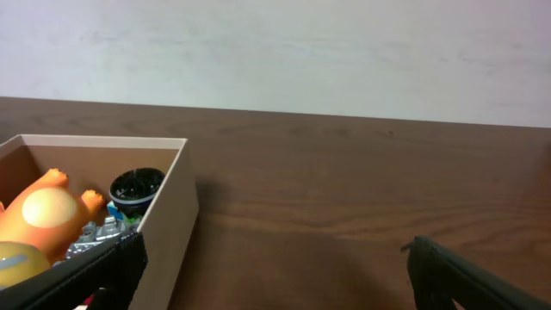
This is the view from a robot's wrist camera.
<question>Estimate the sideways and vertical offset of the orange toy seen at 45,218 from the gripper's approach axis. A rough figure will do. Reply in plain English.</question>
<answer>The in-plane displacement from the gripper axis to the orange toy seen at 45,218 amounts to 20 cm to the left and 8 cm down.</answer>
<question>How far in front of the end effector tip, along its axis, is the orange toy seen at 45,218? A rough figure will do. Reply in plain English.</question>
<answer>To be level with the orange toy seen at 45,218, the gripper must still advance 12 cm.</answer>
